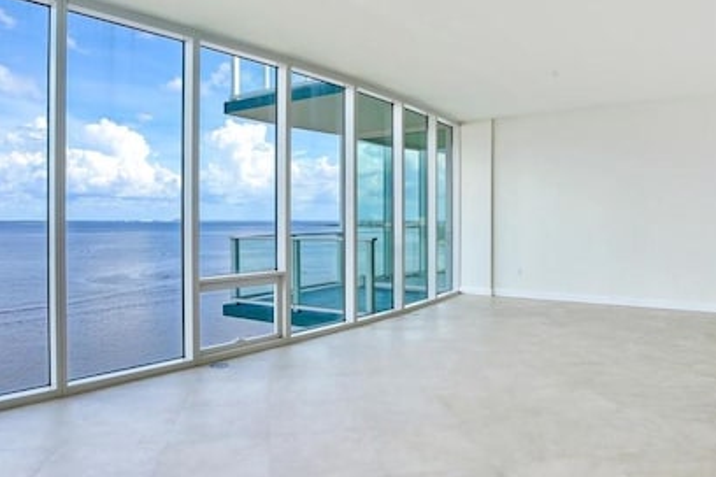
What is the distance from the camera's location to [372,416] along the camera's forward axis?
3708mm

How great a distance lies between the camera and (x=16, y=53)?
4010 millimetres

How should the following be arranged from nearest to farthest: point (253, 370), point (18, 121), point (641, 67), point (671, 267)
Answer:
point (18, 121)
point (253, 370)
point (641, 67)
point (671, 267)

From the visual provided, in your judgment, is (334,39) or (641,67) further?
(641,67)

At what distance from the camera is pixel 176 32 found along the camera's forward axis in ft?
15.5

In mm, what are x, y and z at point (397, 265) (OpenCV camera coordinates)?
(534, 364, 7612)

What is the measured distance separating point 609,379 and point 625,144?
15.3 feet

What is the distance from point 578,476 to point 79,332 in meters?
4.13

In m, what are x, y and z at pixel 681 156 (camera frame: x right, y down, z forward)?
(4.42, -1.12, 7.64)

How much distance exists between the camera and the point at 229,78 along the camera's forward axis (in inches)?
211

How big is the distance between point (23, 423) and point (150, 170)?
2.11 meters

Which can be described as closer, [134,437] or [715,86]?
[134,437]

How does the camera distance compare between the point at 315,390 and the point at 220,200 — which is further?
the point at 220,200

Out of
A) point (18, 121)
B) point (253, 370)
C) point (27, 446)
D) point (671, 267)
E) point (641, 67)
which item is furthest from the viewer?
point (671, 267)

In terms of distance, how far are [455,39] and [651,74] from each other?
2779mm

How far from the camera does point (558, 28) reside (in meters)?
4.77

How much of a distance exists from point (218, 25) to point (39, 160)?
5.89 feet

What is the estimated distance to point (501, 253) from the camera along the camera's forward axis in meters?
9.15

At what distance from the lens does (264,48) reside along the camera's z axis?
5.40 metres

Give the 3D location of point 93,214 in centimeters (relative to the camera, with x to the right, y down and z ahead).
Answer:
(-202, -18, 432)

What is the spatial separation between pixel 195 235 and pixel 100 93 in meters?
1.36

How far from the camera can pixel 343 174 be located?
6.58 meters

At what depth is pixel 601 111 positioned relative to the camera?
8.23 meters
